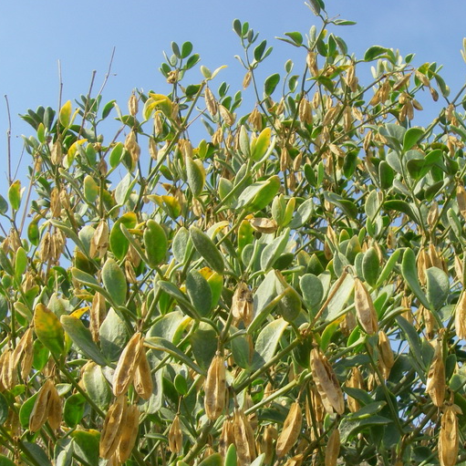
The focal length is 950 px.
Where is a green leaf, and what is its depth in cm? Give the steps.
Pixel: (48, 329)
Edges: (37, 304), (59, 355)
Apparent size = √((59 − 37)² + (355 − 304)²) = 56 px
Actual size ≈ 2.4 cm
Depth = focal length × actual size ÷ apparent size = 950 × 2.4 ÷ 56 = 40.7 cm
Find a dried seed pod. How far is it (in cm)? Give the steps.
Pixel: (437, 377)
Edges: (436, 406), (438, 338)
Apparent size = √((438 − 436)² + (406 − 338)²) = 68 px
Actual size ≈ 3.0 cm
Depth = focal length × actual size ÷ apparent size = 950 × 3.0 ÷ 68 = 41.9 cm
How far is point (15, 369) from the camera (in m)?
0.456
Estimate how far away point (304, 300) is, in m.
0.417
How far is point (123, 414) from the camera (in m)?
0.395
